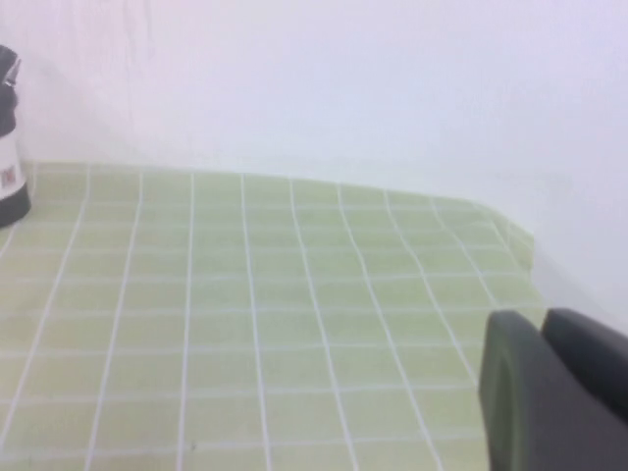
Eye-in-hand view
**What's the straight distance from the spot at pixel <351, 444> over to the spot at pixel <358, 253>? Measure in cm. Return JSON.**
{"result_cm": 17.0}

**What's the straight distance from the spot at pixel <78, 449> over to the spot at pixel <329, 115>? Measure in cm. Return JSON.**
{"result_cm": 31.6}

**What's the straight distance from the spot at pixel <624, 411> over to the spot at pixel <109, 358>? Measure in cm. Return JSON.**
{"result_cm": 27.8}

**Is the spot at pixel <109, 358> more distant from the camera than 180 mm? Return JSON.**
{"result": true}

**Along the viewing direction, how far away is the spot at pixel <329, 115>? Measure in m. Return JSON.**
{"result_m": 0.481}

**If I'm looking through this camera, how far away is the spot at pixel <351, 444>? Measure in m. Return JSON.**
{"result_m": 0.283}

